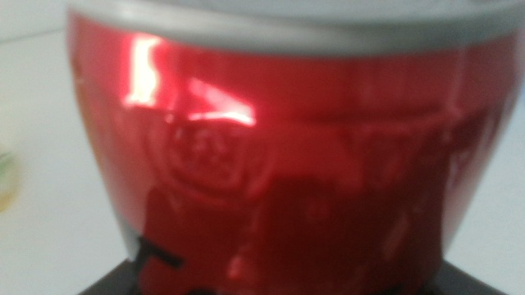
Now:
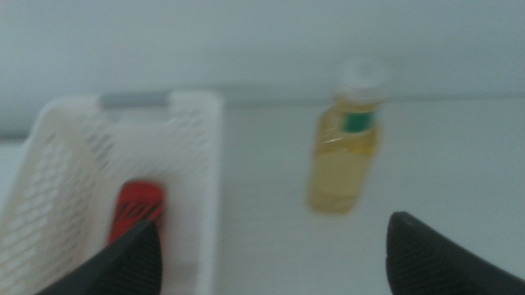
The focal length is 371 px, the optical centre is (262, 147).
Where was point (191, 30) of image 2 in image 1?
out of view
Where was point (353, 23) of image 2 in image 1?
out of view
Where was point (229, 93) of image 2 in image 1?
out of view
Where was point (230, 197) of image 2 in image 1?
out of view
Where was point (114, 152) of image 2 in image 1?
out of view
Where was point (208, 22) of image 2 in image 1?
out of view
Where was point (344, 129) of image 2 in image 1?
out of view
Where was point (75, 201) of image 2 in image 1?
out of view
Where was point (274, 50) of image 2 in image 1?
out of view
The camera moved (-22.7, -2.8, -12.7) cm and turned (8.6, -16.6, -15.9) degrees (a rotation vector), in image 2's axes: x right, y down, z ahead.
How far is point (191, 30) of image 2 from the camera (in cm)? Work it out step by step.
In image 1: out of view, so can't triangulate
Depth ≈ 46.4 cm
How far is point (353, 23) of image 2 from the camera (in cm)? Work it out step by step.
In image 1: out of view, so can't triangulate
Depth ≈ 46.8 cm
